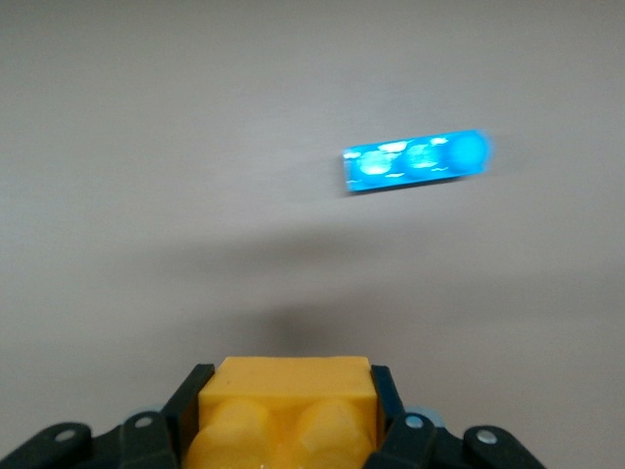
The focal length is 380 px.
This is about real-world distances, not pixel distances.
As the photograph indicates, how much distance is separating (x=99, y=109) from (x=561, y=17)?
1.215ft

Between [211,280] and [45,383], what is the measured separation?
0.170 meters

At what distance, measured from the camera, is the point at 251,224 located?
12.14 inches

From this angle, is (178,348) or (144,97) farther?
(178,348)

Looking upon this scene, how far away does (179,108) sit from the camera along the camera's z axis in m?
0.298

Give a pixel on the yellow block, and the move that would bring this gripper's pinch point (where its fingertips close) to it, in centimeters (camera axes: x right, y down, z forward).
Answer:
[284, 411], offset (0.0, -0.4, -3.6)

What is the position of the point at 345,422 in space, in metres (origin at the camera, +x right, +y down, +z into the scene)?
(0.009, 0.059, 0.120)

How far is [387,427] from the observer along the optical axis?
4.65 inches

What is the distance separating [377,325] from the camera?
31.8cm

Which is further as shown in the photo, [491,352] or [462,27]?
[491,352]

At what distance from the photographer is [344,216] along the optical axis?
0.308m

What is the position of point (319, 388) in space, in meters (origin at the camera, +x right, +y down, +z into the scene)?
(0.002, 0.053, 0.135)

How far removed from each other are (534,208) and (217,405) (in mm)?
290

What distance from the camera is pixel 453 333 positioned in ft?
1.047

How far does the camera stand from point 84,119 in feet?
0.980

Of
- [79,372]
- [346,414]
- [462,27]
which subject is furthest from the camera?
[79,372]

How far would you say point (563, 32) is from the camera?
11.60 inches

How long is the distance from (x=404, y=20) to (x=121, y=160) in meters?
0.250
